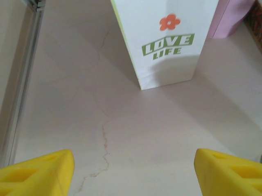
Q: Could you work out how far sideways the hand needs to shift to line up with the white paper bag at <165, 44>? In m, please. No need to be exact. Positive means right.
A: 0.05
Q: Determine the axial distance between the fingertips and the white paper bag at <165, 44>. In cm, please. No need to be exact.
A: 18
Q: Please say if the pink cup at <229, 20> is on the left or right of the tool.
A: right
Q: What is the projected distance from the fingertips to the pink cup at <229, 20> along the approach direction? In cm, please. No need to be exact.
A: 28
